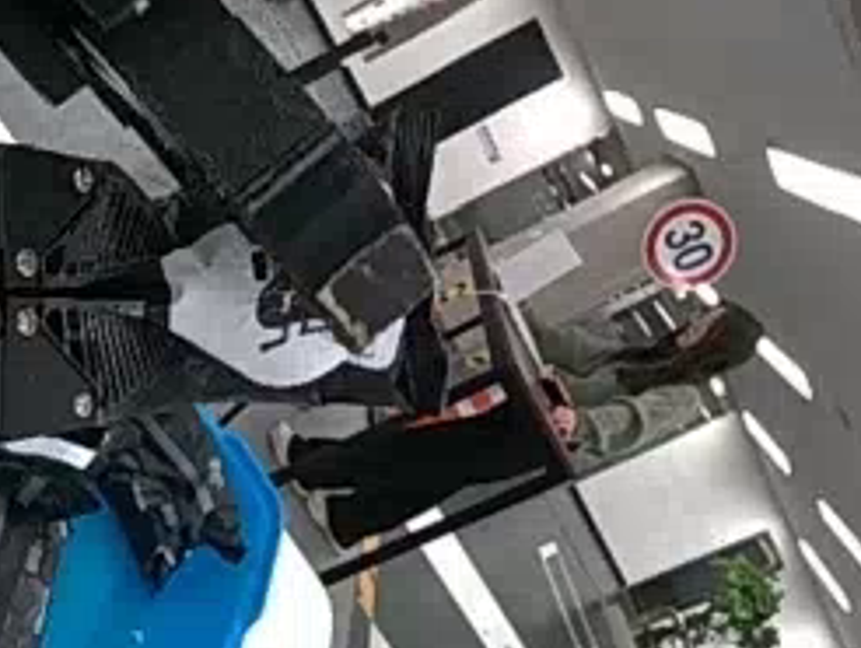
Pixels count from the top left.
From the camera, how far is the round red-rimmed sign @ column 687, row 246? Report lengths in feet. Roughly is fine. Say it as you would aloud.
twelve feet
